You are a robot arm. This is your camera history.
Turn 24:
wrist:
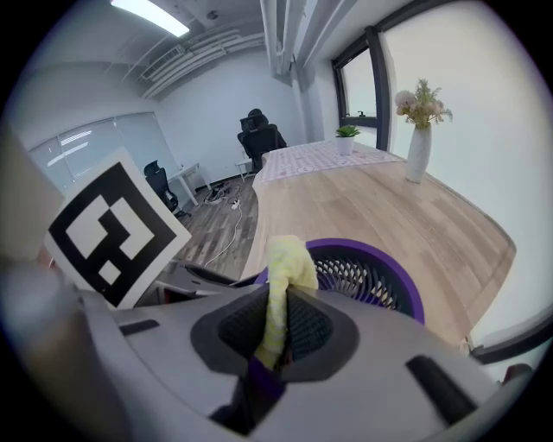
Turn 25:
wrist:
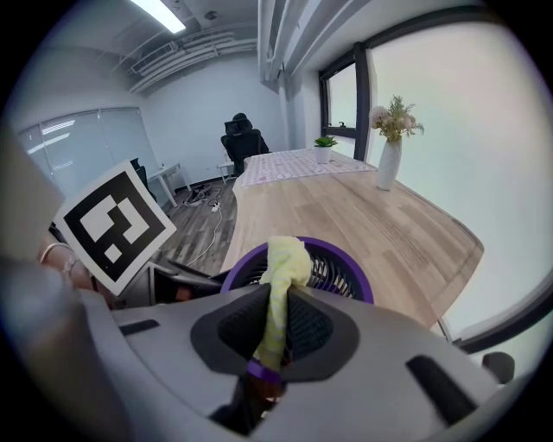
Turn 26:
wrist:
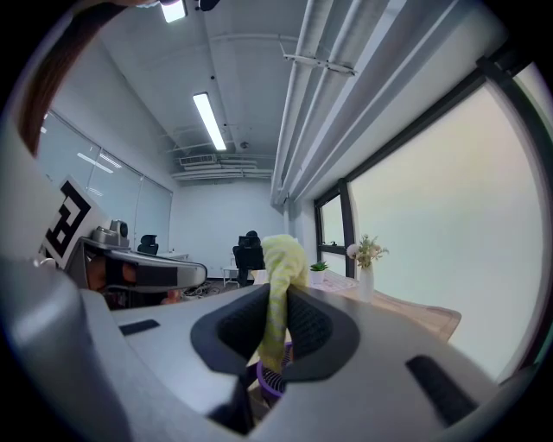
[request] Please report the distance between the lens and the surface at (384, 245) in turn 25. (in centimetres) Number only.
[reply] 23.5
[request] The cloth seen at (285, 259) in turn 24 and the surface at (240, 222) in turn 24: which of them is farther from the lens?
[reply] surface at (240, 222) in turn 24
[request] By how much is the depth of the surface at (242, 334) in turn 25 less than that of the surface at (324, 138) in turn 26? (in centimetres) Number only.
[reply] 109.0
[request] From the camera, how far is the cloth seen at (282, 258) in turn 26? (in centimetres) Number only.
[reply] 10.8
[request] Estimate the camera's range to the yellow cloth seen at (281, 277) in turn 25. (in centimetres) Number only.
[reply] 10.0
